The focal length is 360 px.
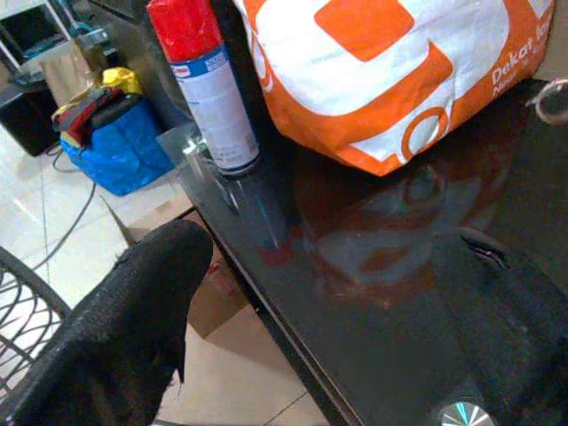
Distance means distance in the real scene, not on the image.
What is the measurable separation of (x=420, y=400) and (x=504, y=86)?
31.9 centimetres

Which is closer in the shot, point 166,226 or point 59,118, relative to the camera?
point 166,226

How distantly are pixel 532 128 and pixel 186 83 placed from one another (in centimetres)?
35.0

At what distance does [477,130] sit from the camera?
374 millimetres

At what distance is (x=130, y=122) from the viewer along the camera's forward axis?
4.244 feet

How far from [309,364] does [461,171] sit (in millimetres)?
226

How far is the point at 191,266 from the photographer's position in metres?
0.090

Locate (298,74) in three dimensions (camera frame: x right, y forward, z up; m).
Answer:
(0.010, 0.305, 0.119)

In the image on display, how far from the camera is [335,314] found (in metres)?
0.278

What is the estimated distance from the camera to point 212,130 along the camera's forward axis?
1.285ft

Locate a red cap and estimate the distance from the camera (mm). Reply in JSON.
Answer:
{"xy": [185, 29], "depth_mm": 326}

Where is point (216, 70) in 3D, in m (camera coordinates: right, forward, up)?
(-0.069, 0.355, 0.142)

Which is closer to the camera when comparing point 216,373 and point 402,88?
point 402,88

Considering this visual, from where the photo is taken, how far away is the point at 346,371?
0.811ft

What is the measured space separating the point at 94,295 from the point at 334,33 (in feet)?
0.891

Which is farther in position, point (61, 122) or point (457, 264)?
point (61, 122)

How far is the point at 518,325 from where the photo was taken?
65 mm

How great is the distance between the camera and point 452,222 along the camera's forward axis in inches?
12.06
